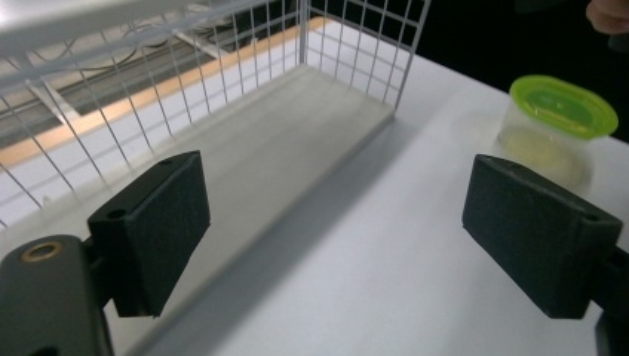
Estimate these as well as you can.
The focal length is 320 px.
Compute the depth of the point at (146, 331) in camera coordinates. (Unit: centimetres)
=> around 20.9 centimetres
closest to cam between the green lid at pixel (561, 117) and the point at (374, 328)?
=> the point at (374, 328)
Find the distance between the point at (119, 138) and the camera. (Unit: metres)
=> around 0.341 metres
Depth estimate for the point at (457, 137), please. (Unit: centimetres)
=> around 38.9 centimetres
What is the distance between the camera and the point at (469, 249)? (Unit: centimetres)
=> around 28.6 centimetres
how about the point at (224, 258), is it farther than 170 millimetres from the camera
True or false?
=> true
